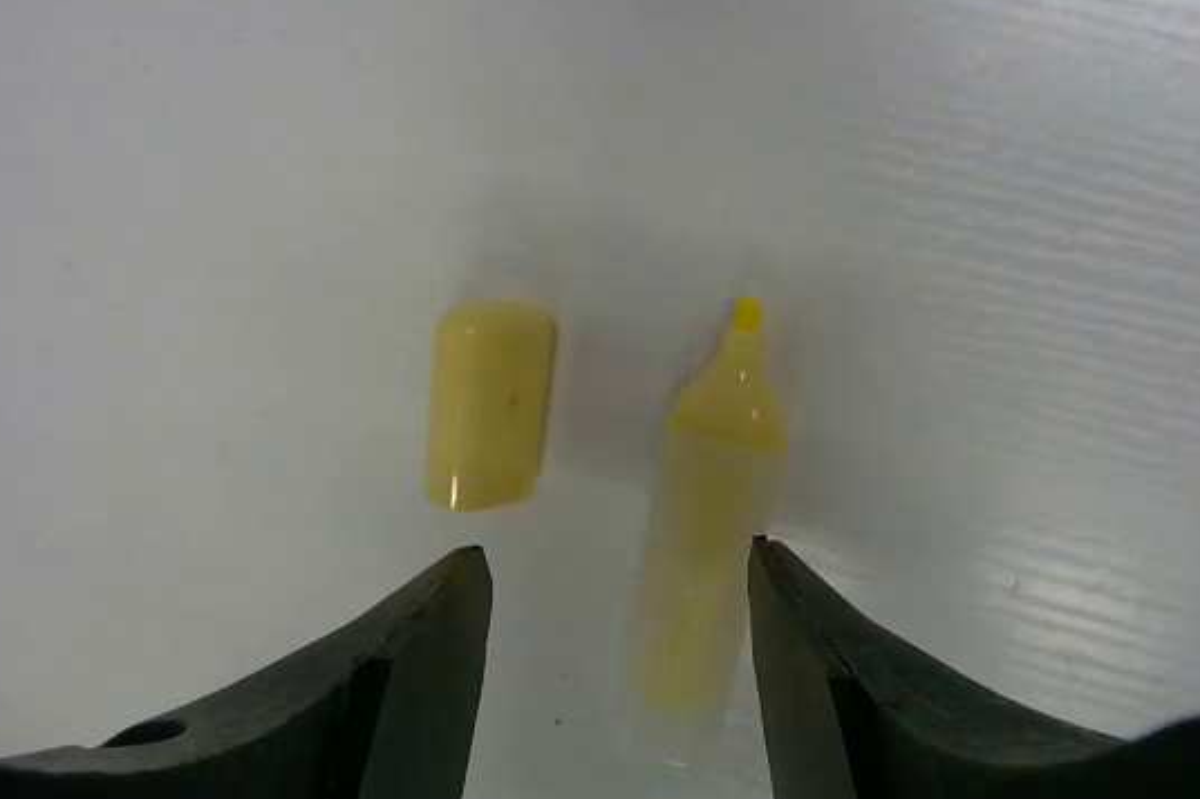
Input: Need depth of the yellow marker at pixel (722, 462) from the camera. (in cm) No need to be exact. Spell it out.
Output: seventeen centimetres
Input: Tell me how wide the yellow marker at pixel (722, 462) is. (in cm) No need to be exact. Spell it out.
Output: two centimetres
